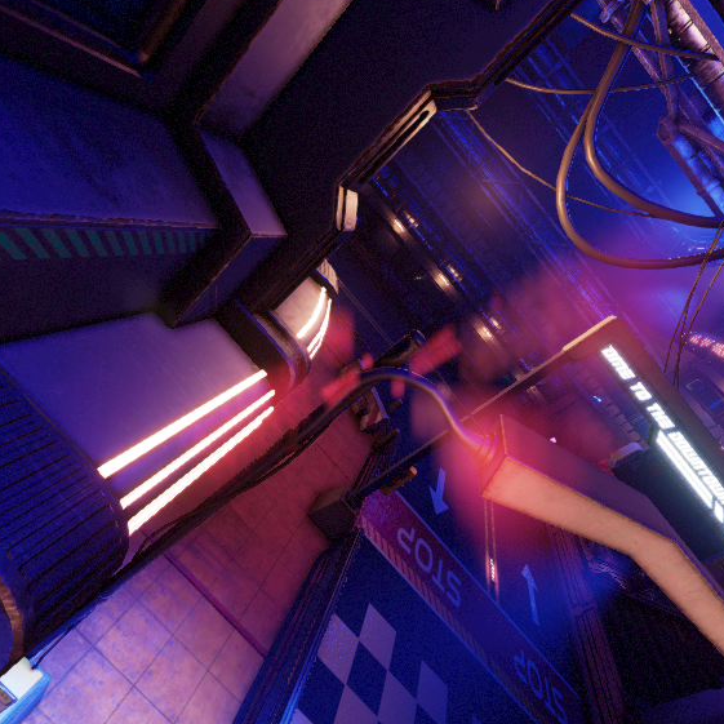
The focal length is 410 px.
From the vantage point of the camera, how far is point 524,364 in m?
30.7

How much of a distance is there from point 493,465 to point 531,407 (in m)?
32.3

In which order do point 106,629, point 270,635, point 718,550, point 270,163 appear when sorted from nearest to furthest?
point 270,163 < point 106,629 < point 270,635 < point 718,550

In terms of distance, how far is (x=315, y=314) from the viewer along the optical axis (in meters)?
4.00

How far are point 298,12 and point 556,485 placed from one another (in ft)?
7.59

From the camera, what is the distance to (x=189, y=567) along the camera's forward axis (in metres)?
6.51

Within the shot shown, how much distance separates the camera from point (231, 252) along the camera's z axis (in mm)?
2165

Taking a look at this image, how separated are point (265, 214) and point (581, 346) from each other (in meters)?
6.33

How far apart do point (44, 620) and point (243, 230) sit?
5.59ft

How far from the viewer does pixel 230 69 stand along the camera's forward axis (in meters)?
1.93

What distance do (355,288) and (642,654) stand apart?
2234 centimetres

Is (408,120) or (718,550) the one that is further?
(718,550)

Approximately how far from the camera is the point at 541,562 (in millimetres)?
18379

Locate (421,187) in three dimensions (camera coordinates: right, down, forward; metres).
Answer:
(3.84, -11.05, 26.45)

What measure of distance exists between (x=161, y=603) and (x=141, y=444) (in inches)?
216

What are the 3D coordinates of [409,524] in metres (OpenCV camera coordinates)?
(1.46, 4.91, 12.24)

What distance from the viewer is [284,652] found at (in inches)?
265

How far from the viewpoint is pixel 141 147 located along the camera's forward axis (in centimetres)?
181

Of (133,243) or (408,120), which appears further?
(408,120)

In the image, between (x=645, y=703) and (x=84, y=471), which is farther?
(x=645, y=703)

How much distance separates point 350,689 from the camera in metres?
7.38

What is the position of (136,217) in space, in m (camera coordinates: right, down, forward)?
(-0.85, -0.54, 1.62)

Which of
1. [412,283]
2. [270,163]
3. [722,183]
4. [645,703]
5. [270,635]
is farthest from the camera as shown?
[412,283]
